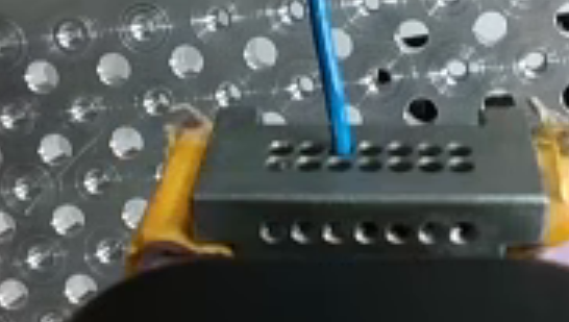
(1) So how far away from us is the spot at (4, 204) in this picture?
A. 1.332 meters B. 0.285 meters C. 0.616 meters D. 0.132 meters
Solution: B
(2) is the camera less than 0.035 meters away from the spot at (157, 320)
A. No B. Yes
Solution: A
